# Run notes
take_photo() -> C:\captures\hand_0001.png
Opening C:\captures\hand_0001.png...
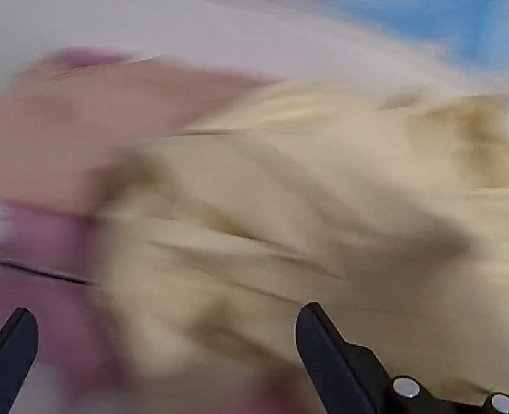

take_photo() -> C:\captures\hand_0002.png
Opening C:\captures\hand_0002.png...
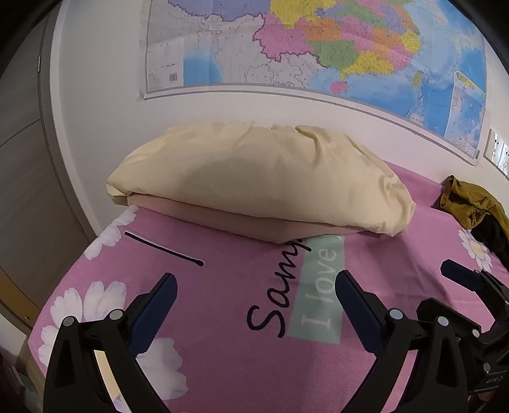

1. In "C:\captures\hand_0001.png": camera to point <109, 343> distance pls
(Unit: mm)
Approximately 172 mm
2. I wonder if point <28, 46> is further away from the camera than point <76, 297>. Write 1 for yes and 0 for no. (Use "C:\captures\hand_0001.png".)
1
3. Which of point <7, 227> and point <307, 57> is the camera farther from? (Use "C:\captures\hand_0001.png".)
Point <307, 57>
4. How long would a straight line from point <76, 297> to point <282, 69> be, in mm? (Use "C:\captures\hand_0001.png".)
Approximately 355 mm
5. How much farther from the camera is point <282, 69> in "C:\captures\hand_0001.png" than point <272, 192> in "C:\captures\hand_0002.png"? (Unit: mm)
245 mm
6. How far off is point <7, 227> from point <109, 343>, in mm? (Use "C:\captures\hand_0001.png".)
Approximately 109 mm
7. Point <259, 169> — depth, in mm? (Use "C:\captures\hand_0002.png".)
Approximately 202 mm
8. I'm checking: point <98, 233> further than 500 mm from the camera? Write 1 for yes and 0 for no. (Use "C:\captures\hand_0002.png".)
1
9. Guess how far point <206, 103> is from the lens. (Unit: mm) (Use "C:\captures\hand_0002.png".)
Approximately 382 mm
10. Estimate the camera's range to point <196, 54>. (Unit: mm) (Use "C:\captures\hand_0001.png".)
Approximately 412 mm
